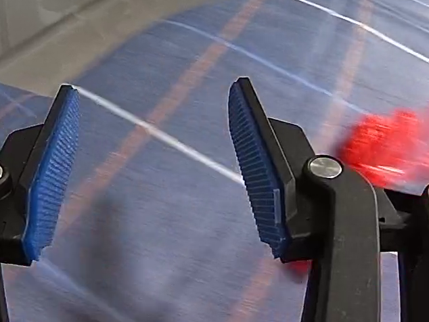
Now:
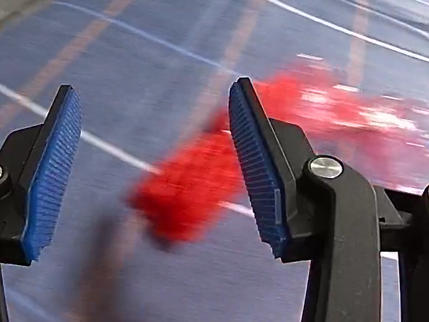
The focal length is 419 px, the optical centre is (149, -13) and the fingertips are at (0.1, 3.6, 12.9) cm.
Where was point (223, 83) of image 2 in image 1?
[340, 114]
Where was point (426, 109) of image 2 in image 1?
out of view
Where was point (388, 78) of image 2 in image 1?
out of view
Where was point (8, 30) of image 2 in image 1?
[121, 50]
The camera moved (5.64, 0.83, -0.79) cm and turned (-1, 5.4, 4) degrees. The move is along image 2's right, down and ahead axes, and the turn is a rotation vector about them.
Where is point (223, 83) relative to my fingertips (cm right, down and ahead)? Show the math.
In image 1: (340, 114)
Lens distortion: too large to triangulate
Depth ≈ 25.4 cm
Right of the camera ≈ 4.6 cm
Down from the camera ≈ 6.0 cm
Offset = (right, down, depth) − fingertips = (4.6, 6.0, 25.4) − (0.1, 3.6, 12.9) = (4.5, 2.4, 12.5) cm
Would the fingertips close on that exact spot? no
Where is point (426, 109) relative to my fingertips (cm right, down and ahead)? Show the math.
In image 1: out of view, so can't triangulate
Depth ≈ 24.1 cm
Right of the camera ≈ 19.7 cm
Down from the camera ≈ 8.7 cm
Offset = (right, down, depth) − fingertips = (19.7, 8.7, 24.1) − (0.1, 3.6, 12.9) = (19.6, 5.1, 11.2) cm
Would the fingertips close on that exact spot? no
